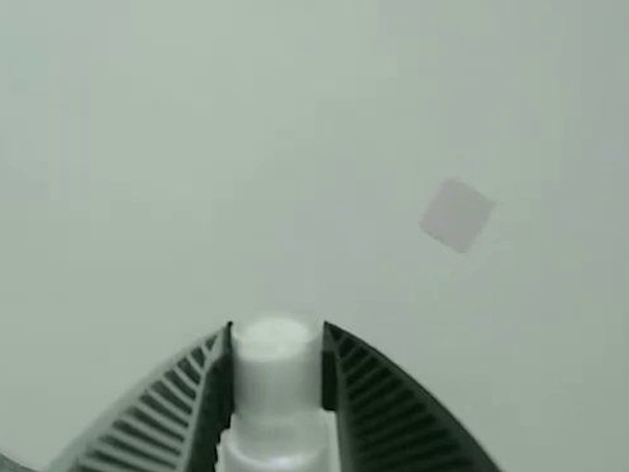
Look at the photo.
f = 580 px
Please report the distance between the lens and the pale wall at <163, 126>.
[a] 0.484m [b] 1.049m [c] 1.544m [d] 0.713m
a
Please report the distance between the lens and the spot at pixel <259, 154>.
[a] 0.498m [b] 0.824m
a
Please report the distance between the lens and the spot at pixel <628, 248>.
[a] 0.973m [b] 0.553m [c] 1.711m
b
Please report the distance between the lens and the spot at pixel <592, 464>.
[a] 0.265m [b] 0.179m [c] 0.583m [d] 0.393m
c
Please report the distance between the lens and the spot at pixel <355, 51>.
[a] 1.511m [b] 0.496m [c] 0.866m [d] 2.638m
b
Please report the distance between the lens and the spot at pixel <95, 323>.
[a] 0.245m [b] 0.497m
b
